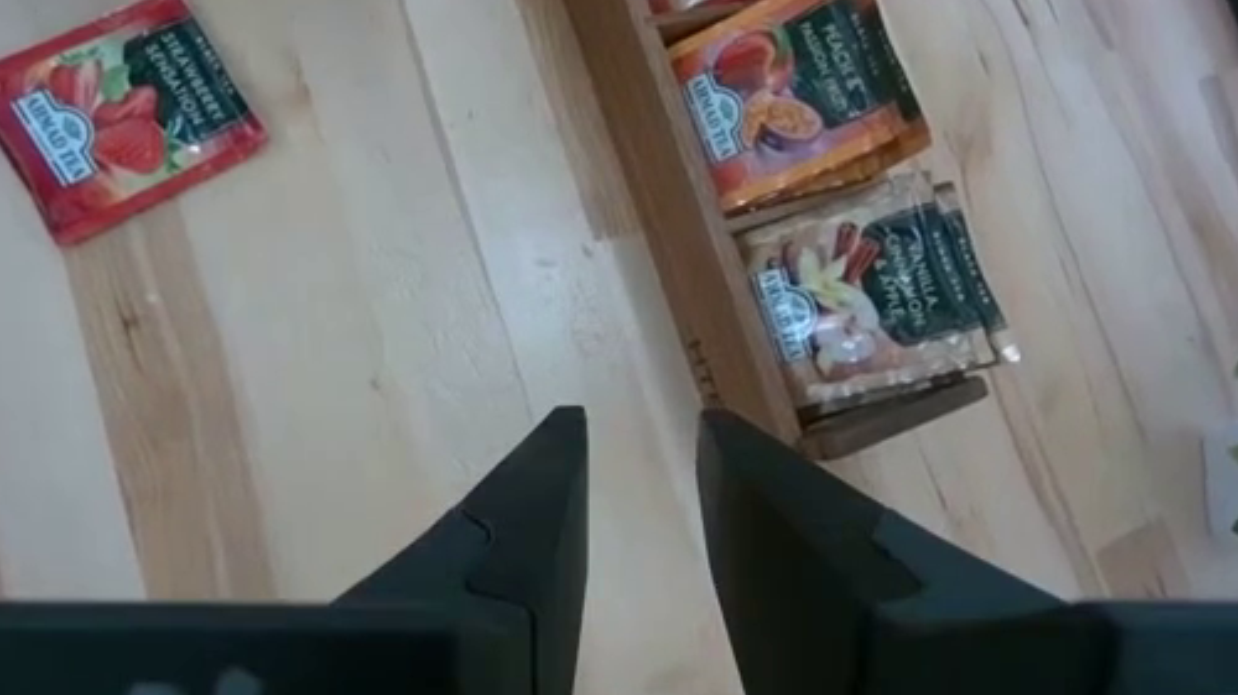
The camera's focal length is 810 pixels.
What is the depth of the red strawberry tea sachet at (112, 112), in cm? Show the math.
Actual span ≈ 7.3 cm
Endpoints: (13, 162), (219, 59)
Apparent span = √((219 − 13)² + (162 − 59)²) = 230 px
Depth = focal length × actual span / apparent span = 810 × 7.3 / 230 = 25.7 cm
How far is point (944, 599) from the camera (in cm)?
5.9
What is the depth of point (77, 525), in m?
0.244
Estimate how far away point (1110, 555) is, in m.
0.348
